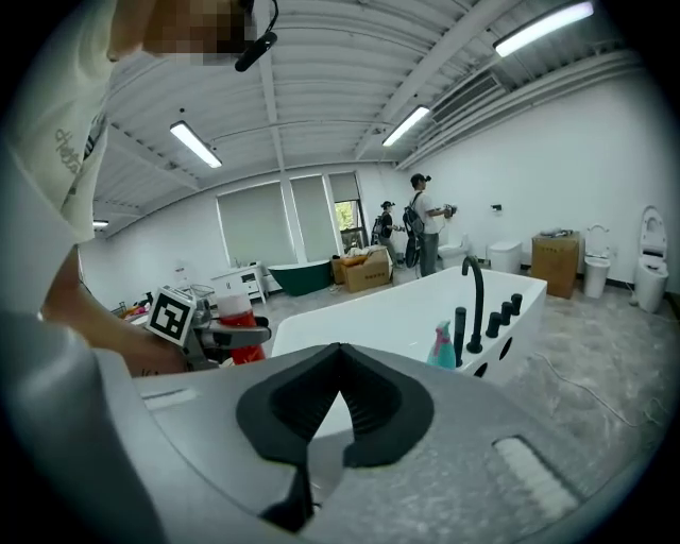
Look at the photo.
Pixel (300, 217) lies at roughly 11 ft from the camera.
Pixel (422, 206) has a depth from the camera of 6 ft.
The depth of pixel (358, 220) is 13 ft.
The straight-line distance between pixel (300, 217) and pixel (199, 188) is 8 ft.
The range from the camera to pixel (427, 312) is 3 ft.
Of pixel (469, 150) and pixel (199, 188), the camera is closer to pixel (469, 150).
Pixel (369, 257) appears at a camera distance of 9 ft.
